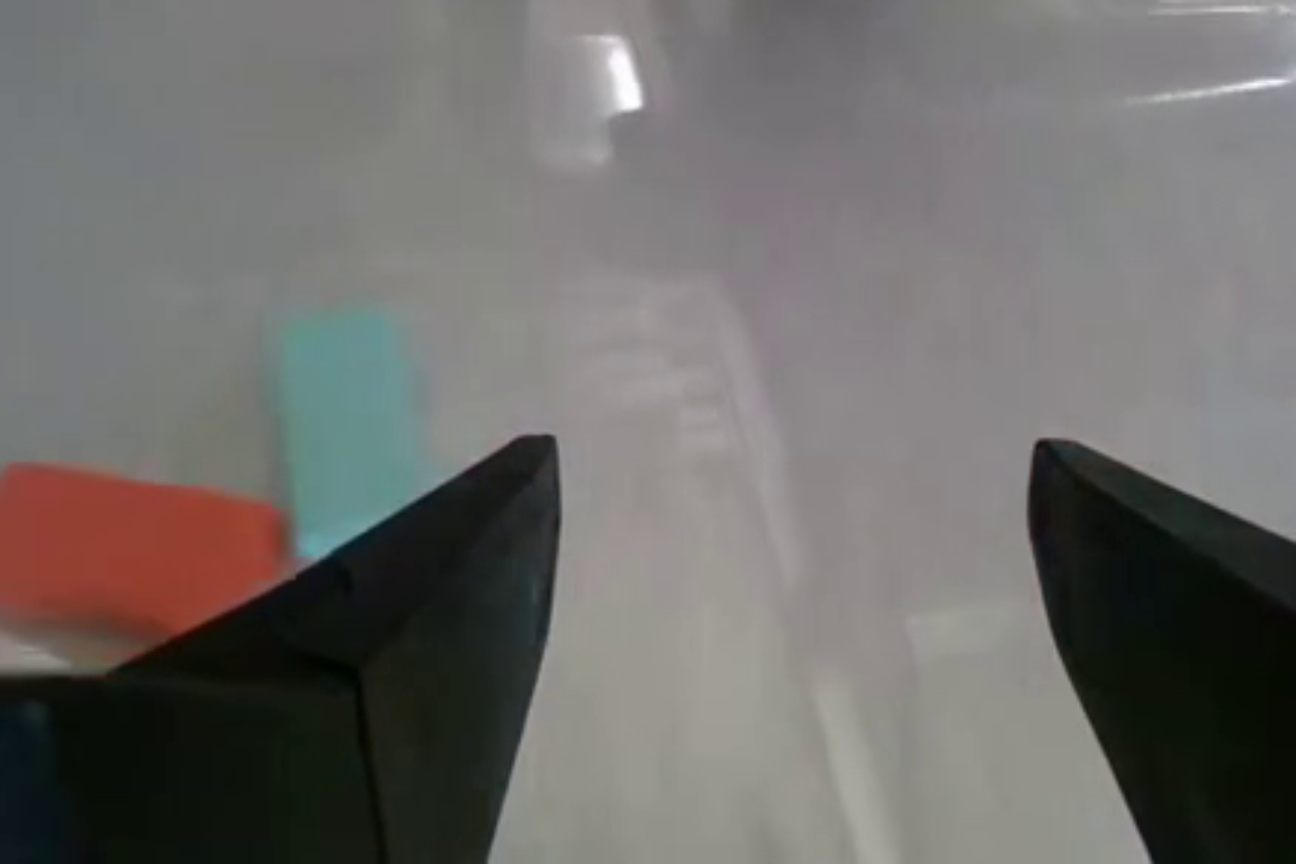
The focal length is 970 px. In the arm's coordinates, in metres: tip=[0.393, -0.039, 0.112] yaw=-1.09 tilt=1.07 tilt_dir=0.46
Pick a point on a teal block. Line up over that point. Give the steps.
Teal block: pixel (344, 427)
Where the gripper would land: (714, 781)
Gap right in the image ≈ -0.088 m
Gap up in the image ≈ 0.069 m
Image right, in the arm's axes = (cos(yaw), sin(yaw)) = (cos(-1.09), sin(-1.09)) = (0.462, -0.887)
Image up, in the arm's axes = (-sin(yaw), cos(yaw)) = (0.887, 0.462)
Move = gap right × image right + gap up × image up = -0.088 × (0.462, -0.887) + 0.069 × (0.887, 0.462) = (0.021, 0.110) m
Target = tip + move = (0.393, -0.039) + (0.021, 0.110) = (0.414, 0.071) m
Length of the move = √(0.021² + 0.110²) = 0.112 m
Lined up before moving (within 0.02 m)? 0.112 ≥ 0.02, so no
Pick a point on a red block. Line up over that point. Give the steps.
Red block: pixel (105, 548)
Where the gripper would land: (714, 781)
Gap right in the image ≈ -0.130 m
Gap up in the image ≈ 0.038 m
Image right, in the arm's axes = (cos(yaw), sin(yaw)) = (cos(-1.09), sin(-1.09)) = (0.462, -0.887)
Image up, in the arm's axes = (-sin(yaw), cos(yaw)) = (0.887, 0.462)
Move = gap right × image right + gap up × image up = -0.130 × (0.462, -0.887) + 0.038 × (0.887, 0.462) = (-0.026, 0.133) m
Target = tip + move = (0.393, -0.039) + (-0.026, 0.133) = (0.367, 0.094) m
Length of the move = √((-0.026)² + 0.133²) = 0.136 m
Lined up before moving (within 0.02 m)? 0.136 ≥ 0.02, so no
